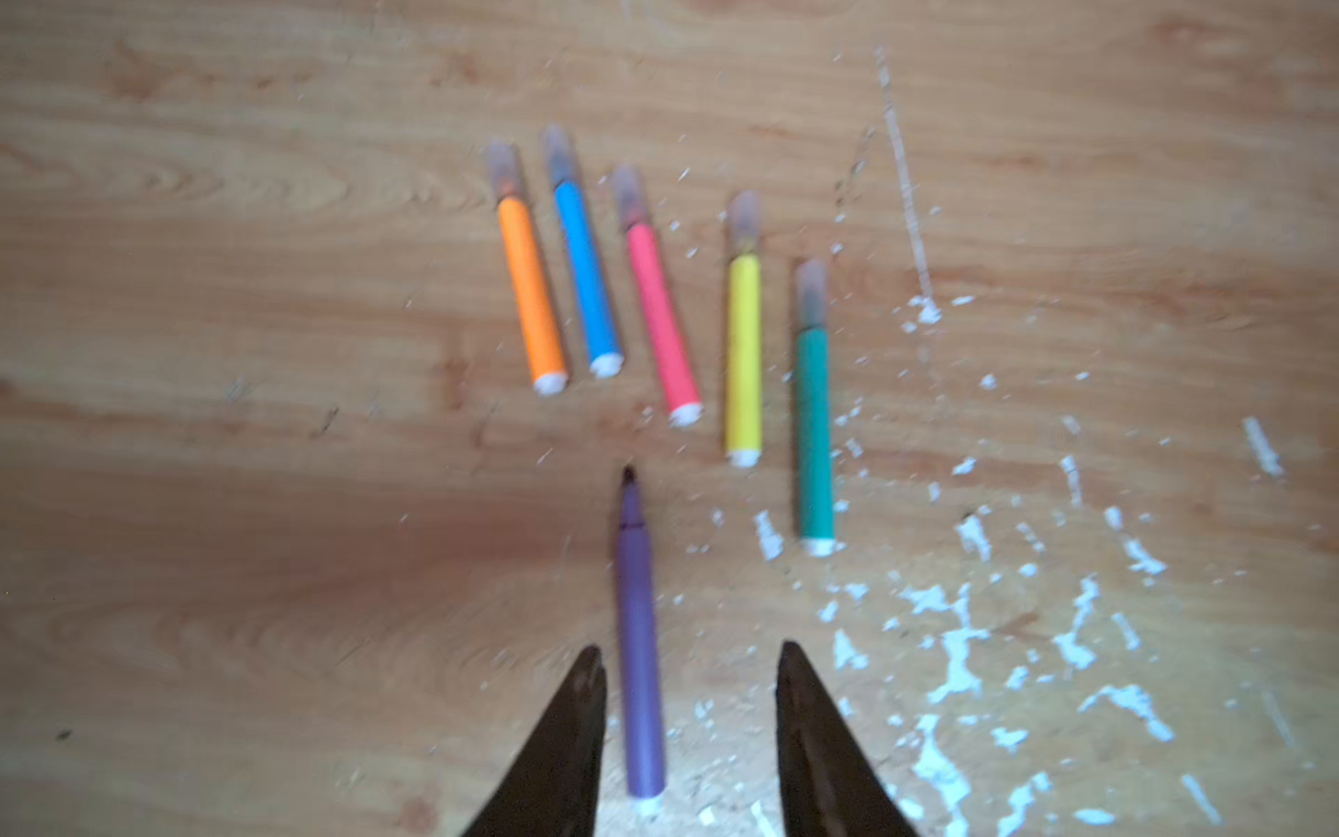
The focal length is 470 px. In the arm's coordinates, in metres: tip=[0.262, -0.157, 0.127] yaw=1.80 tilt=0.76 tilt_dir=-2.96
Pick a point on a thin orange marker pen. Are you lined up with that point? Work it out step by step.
Thin orange marker pen: pixel (531, 289)
Where the gripper would land if it went straight down: (662, 608)
Offset right in the picture ~ -0.065 m
Offset up in the picture ~ 0.137 m
Picture right, in the arm's axes = (cos(yaw), sin(yaw)) = (cos(1.80), sin(1.80)) = (-0.227, 0.974)
Picture up, in the arm's axes = (-sin(yaw), cos(yaw)) = (-0.974, -0.227)
Move = offset right * picture right + offset up * picture up = -0.065 * (-0.227, 0.974) + 0.137 * (-0.974, -0.227) = (-0.119, -0.094) m
Goal = tip + move = (0.262, -0.157) + (-0.119, -0.094) = (0.143, -0.251) m
Length of the move = sqrt((-0.119)**2 + (-0.094)**2) = 0.152 m
Lined up (within 0.02 m)? 0.152 >= 0.02, so no
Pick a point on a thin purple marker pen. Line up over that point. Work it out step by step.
Thin purple marker pen: pixel (637, 653)
Where the gripper would land if it went straight down: (662, 608)
Offset right in the picture ~ -0.011 m
Offset up in the picture ~ -0.015 m
Picture right, in the arm's axes = (cos(yaw), sin(yaw)) = (cos(1.80), sin(1.80)) = (-0.227, 0.974)
Picture up, in the arm's axes = (-sin(yaw), cos(yaw)) = (-0.974, -0.227)
Move = offset right * picture right + offset up * picture up = -0.011 * (-0.227, 0.974) + (-0.015) * (-0.974, -0.227) = (0.017, -0.007) m
Goal = tip + move = (0.262, -0.157) + (0.017, -0.007) = (0.279, -0.164) m
Length of the move = sqrt(0.017**2 + (-0.007)**2) = 0.018 m
Lined up to begin with (within 0.02 m)? 0.018 < 0.02, so yes
